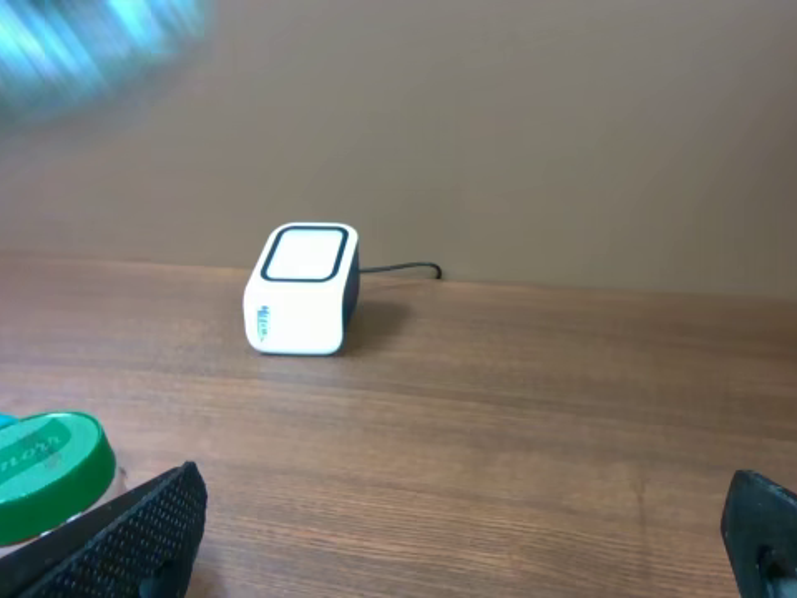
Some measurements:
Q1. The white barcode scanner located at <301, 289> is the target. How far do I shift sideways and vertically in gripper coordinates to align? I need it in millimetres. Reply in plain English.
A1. Go 148 mm left and 122 mm down.

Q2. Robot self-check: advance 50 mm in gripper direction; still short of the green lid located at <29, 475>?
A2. yes

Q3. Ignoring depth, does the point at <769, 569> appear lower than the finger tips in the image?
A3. Yes.

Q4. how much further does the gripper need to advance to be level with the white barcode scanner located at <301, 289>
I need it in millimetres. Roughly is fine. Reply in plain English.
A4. Something like 366 mm.

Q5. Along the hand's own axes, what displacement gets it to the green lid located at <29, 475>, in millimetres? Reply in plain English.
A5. Move 197 mm left, 102 mm down and 112 mm forward.

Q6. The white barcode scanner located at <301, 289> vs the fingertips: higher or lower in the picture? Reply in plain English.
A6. In the picture, the white barcode scanner located at <301, 289> appears higher than the fingertips.

